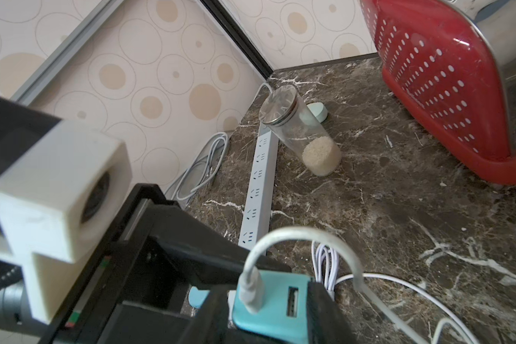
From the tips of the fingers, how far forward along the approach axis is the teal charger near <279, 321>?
The teal charger near <279, 321>: 0.3 in.
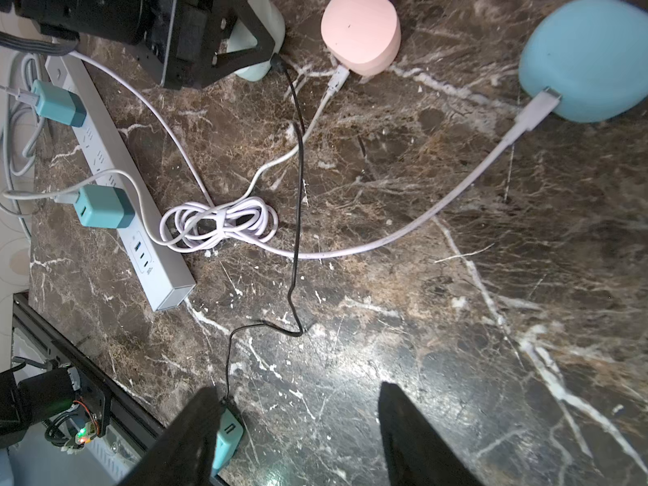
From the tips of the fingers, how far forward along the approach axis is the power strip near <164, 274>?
The power strip near <164, 274>: 7.1 in.
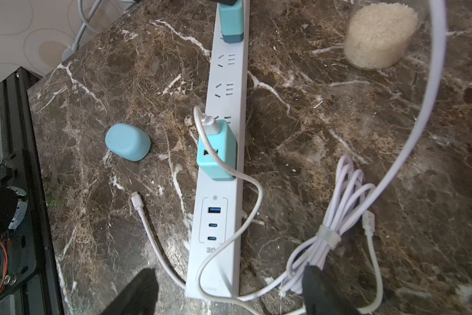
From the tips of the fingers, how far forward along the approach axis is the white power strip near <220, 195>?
The white power strip near <220, 195>: 4.2 in.
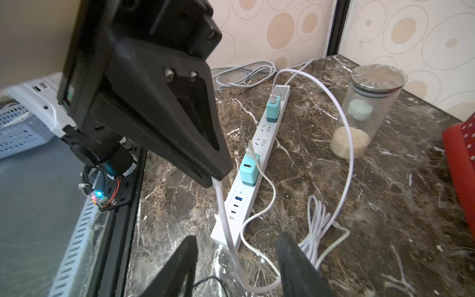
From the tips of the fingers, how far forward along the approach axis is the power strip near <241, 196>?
The power strip near <241, 196>: 6.5 in.
